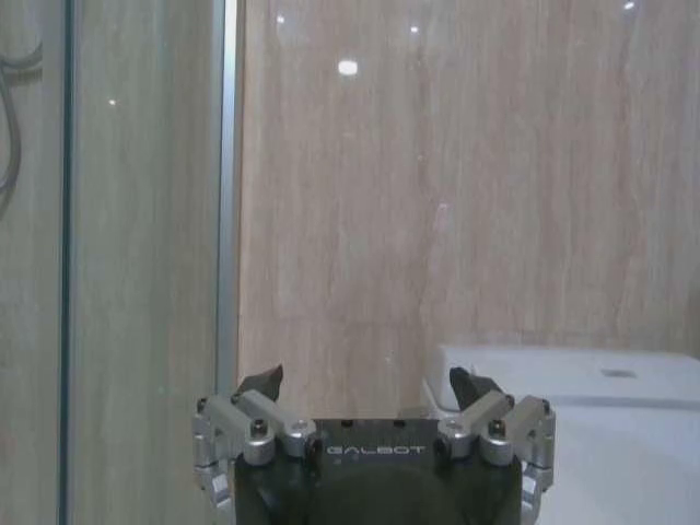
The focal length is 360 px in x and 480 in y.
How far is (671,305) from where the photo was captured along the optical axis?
66.8cm

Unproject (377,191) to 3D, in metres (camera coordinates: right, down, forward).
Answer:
(0.045, -0.111, 0.675)

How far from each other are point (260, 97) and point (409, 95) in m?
0.286

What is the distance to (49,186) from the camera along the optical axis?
66.5 centimetres

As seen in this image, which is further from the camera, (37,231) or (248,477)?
(37,231)

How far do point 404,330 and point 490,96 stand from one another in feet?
1.214

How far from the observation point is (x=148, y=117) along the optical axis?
0.670 meters

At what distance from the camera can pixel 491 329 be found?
26.58 inches

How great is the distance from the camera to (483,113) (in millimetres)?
669

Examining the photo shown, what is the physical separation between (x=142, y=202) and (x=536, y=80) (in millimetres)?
761

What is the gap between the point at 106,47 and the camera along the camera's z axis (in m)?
0.660

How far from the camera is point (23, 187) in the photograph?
26.41 inches

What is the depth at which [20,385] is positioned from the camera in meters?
0.664

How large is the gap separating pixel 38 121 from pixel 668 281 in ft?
3.963

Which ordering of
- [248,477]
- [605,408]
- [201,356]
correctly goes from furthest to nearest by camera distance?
[201,356], [605,408], [248,477]

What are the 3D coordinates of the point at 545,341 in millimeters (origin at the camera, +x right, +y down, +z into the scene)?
(363, 102, 673)

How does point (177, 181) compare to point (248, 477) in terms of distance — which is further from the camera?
point (177, 181)

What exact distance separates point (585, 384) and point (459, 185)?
34.0 centimetres

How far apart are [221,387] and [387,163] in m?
0.437

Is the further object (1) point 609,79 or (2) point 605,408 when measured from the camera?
(1) point 609,79

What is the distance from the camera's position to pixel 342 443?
0.440 ft

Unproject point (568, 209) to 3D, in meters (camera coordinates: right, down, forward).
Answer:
(0.404, -0.087, 0.668)

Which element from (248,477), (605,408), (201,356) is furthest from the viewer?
(201,356)
